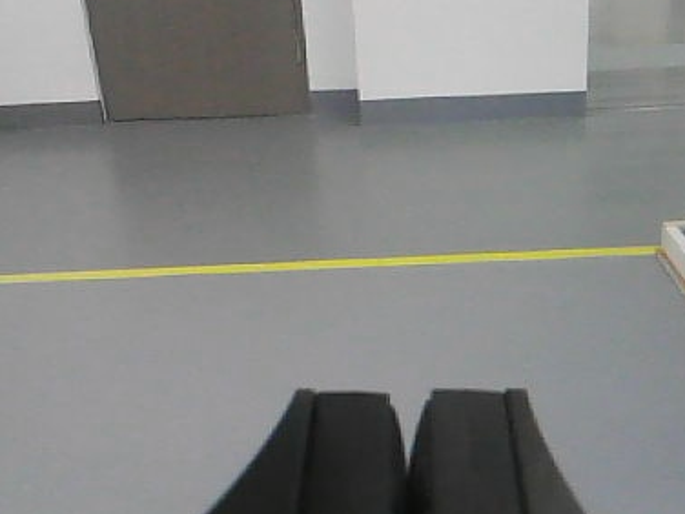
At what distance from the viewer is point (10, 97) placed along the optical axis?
13.284 feet

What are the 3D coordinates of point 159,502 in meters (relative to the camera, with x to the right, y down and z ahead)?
(-0.311, 0.419, 1.593)

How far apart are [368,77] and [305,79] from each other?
0.38m

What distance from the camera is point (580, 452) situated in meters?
1.61

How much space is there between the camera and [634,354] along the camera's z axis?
1903 millimetres

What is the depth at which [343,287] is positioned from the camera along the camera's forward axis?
91.39 inches

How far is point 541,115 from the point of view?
12.129ft

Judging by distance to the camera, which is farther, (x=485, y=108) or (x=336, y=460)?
(x=485, y=108)

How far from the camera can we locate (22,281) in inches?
99.06

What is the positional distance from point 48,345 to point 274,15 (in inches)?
83.40

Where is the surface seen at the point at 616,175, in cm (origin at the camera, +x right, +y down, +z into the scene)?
(92.5, -27.3, 296.7)

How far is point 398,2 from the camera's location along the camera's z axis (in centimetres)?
355.5

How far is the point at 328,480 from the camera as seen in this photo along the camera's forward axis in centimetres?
11.2

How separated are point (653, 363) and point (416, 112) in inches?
81.35

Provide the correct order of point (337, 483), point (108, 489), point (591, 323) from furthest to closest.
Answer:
point (591, 323) > point (108, 489) > point (337, 483)

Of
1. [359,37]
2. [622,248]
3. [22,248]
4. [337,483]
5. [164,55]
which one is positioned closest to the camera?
[337,483]

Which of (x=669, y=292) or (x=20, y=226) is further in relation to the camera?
(x=20, y=226)

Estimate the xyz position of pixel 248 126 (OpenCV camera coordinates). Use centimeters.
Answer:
(-40.0, -55.8, 386.6)

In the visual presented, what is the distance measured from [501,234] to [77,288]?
117.1cm

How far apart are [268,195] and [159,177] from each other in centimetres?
50.1

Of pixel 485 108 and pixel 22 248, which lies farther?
pixel 485 108

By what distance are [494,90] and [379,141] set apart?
558 mm

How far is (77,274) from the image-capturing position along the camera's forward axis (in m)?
2.54
